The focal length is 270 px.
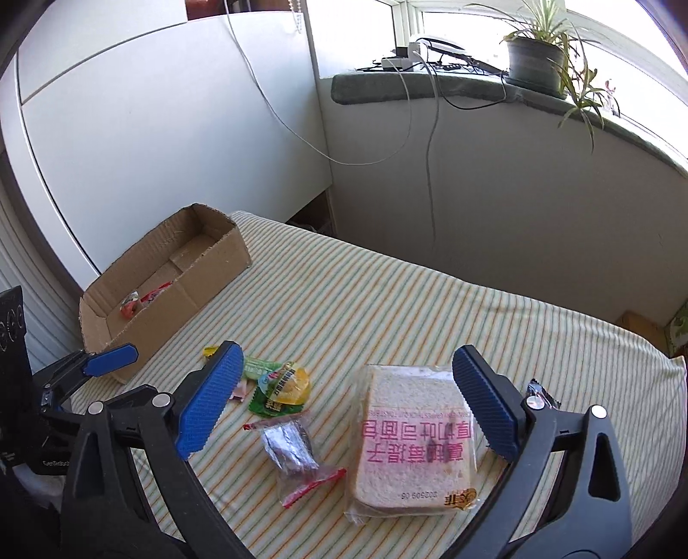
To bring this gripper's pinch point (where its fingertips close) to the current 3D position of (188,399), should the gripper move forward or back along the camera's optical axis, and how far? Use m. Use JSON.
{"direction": "back", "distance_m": 0.063}

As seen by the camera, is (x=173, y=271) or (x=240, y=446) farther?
(x=173, y=271)

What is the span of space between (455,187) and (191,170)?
529 millimetres

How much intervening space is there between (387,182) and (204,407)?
635 millimetres

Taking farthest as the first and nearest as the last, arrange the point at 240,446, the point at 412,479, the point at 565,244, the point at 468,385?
the point at 565,244, the point at 240,446, the point at 412,479, the point at 468,385

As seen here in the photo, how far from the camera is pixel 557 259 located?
0.467 meters

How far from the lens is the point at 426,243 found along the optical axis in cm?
67.2

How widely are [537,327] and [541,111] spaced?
1.315 ft

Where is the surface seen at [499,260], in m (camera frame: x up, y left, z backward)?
(0.026, -0.374, -0.564)

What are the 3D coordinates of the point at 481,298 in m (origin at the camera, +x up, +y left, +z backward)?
(-0.028, -0.142, -0.250)

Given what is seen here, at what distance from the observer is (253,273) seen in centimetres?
32.7

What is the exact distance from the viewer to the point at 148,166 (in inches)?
12.09

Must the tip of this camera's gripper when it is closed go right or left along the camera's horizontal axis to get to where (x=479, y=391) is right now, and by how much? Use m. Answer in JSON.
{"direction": "right", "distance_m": 0.048}

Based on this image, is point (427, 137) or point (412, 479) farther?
point (427, 137)

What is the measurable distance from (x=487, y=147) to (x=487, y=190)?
95mm

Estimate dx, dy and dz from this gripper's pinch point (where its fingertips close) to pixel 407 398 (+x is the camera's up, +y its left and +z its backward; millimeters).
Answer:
(-47, -39, -27)

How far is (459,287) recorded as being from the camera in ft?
0.869

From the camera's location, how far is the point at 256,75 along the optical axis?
400 mm

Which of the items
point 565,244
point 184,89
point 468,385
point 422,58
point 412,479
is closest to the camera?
point 468,385

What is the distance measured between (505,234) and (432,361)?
17.62 inches

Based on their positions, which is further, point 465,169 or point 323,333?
point 465,169

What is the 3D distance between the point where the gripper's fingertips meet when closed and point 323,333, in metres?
0.126

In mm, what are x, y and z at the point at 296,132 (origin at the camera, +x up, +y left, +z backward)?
(327, 116, -553)

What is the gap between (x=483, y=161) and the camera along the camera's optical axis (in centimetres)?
45.0

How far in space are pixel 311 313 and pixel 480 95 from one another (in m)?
0.482

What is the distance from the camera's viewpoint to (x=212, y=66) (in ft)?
1.037

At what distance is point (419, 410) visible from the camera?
0.150m
